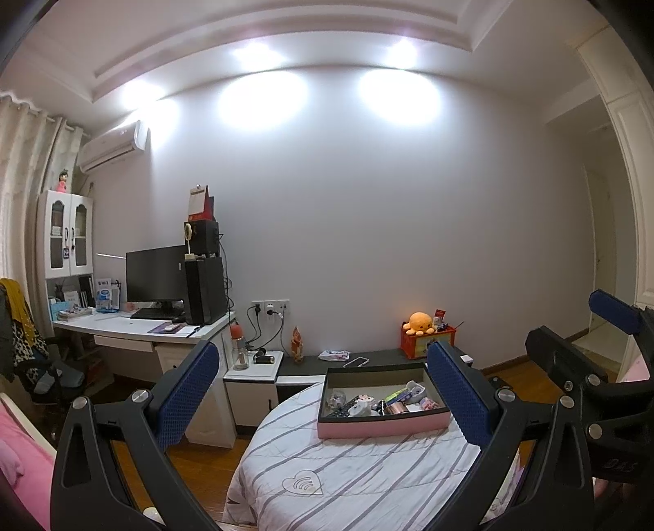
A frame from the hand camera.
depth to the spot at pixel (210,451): 42 in.
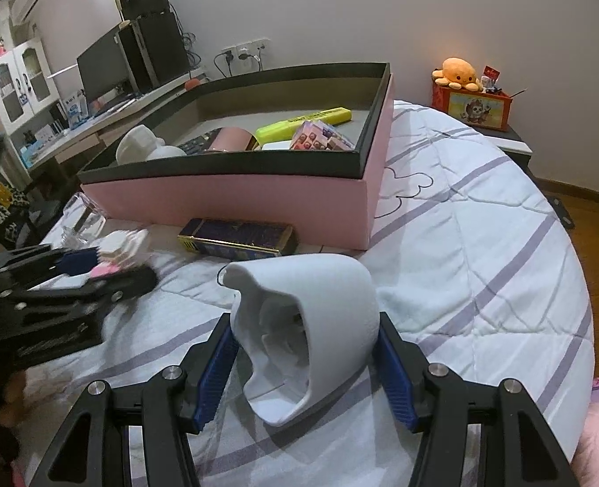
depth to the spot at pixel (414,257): 5 in.
